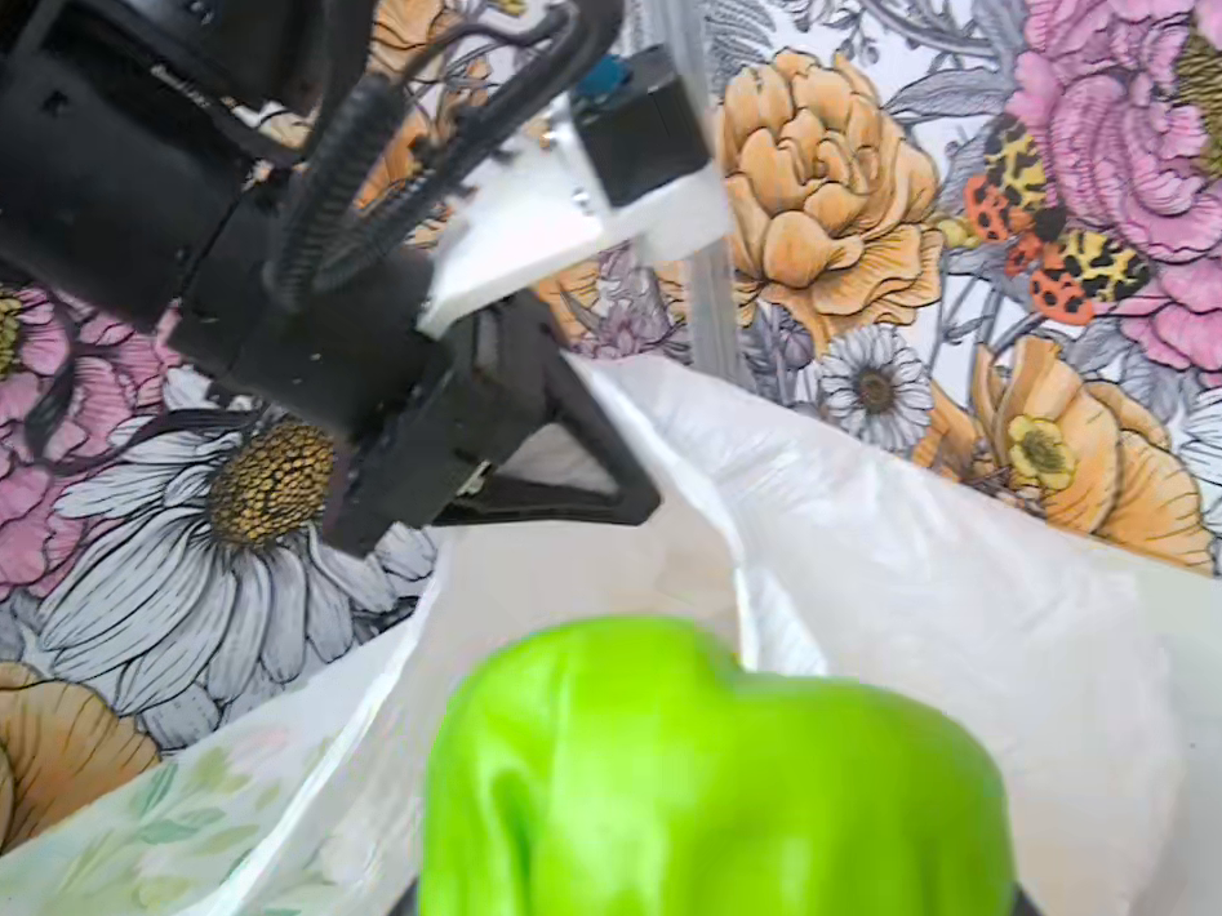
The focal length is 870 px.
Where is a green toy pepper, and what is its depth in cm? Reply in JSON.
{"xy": [705, 888], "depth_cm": 6.8}
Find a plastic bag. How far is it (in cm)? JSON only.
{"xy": [918, 565], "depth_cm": 30.5}
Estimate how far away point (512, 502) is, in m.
0.28
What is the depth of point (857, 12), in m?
0.70
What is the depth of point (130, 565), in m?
0.61
